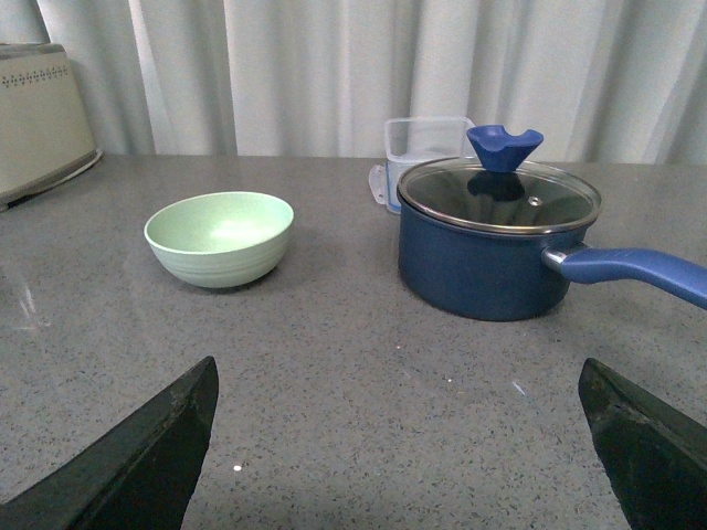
The green bowl at (219, 236) sits 46.8 centimetres from the camera.
The distance between the lens and the long handle at (629, 268) is 27.2 centimetres.
From the viewpoint of this photo, the point at (273, 207) is 46.2 centimetres away.
The image puts the point at (127, 264) at a depth of 45.0 centimetres.
The camera is separated from the point at (329, 496) by 23.5 centimetres.
The vector from the point at (273, 207) to the green bowl at (219, 236) has a length of 6.7 centimetres.
The camera depth at the point at (350, 293) is 40.4 centimetres.
The estimated depth of the point at (449, 448) from the camera is 26.0 centimetres.
